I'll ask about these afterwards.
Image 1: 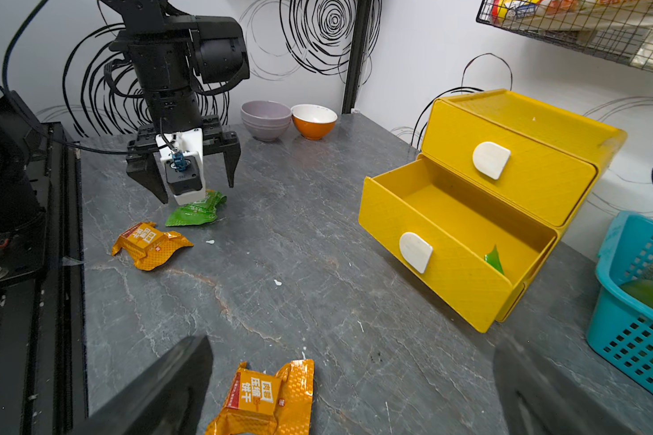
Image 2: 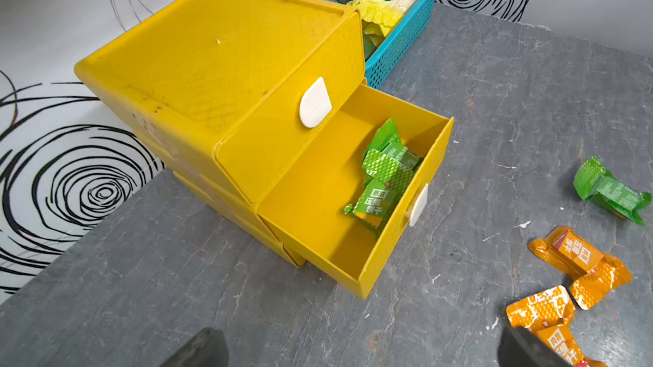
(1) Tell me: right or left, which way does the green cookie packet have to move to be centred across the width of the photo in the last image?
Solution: left
